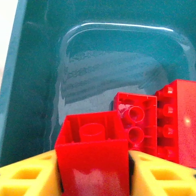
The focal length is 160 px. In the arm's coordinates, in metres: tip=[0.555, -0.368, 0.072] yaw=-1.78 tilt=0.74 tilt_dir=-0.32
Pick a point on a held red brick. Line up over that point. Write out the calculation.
Held red brick: at (89, 136)
Going straight down, the gripper lands at: (96, 157)
Error right in the image: about -0.005 m
Error up in the image: about 0.011 m
Image right, in the arm's axes = (cos(yaw), sin(yaw)) = (cos(-1.78), sin(-1.78)) = (-0.208, -0.978)
Image up, in the arm's axes = (-sin(yaw), cos(yaw)) = (0.978, -0.208)
Move = error right * image right + error up * image up = -0.005 * (-0.208, -0.978) + 0.011 * (0.978, -0.208) = (0.012, 0.003) m
Target = tip + move = (0.555, -0.368) + (0.012, 0.003) = (0.567, -0.365) m
Length of the move = sqrt(0.012^2 + 0.003^2) = 0.012 m
Already lined up (within 0.02 m)? 0.012 < 0.02, so yes
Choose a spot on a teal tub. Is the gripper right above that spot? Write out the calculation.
Teal tub: at (28, 65)
Going straight down, the gripper lands at: (96, 157)
Error right in the image: about -0.043 m
Error up in the image: about 0.055 m
Image right, in the arm's axes = (cos(yaw), sin(yaw)) = (cos(-1.78), sin(-1.78)) = (-0.208, -0.978)
Image up, in the arm's axes = (-sin(yaw), cos(yaw)) = (0.978, -0.208)
Move = error right * image right + error up * image up = -0.043 * (-0.208, -0.978) + 0.055 * (0.978, -0.208) = (0.063, 0.031) m
Target = tip + move = (0.555, -0.368) + (0.063, 0.031) = (0.618, -0.337) m
Length of the move = sqrt(0.063^2 + 0.031^2) = 0.070 m
Lined up (within 0.02 m)? 0.070 >= 0.02, so no
